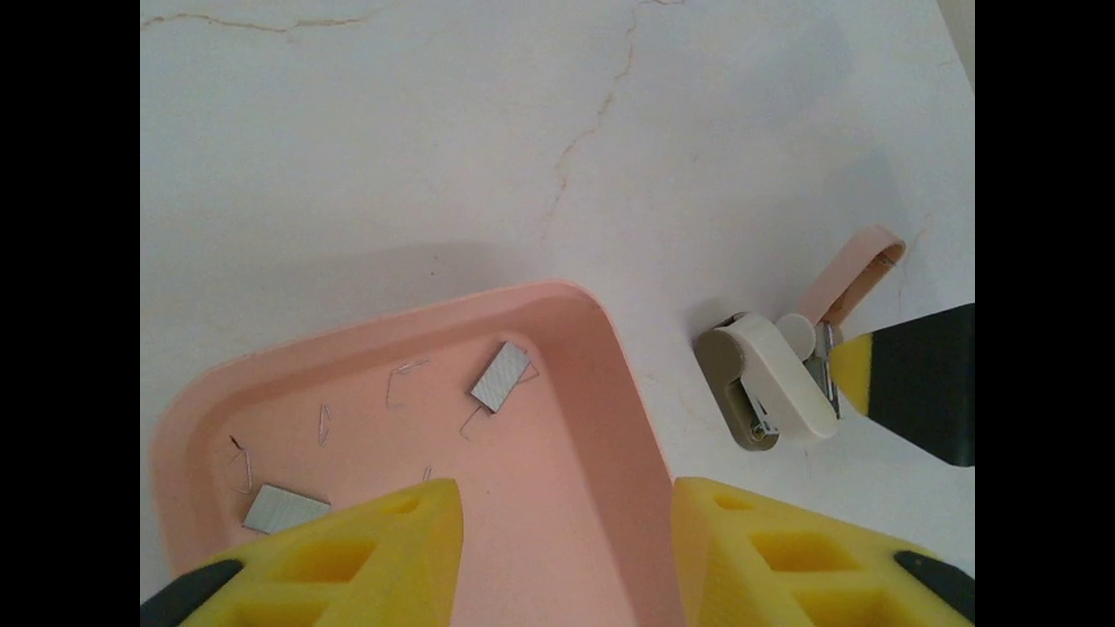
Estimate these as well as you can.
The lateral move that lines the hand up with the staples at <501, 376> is 0.023 metres to the left.
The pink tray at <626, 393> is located 0.087 metres from the end effector's fingertips.
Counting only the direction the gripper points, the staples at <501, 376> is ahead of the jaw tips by 0.094 metres.
